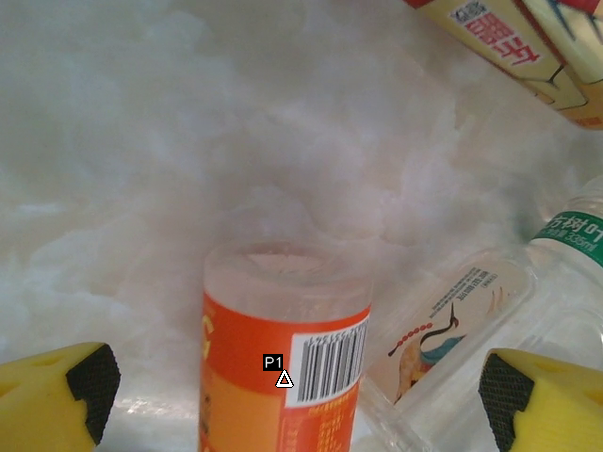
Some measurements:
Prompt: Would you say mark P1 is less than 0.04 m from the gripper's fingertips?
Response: Yes

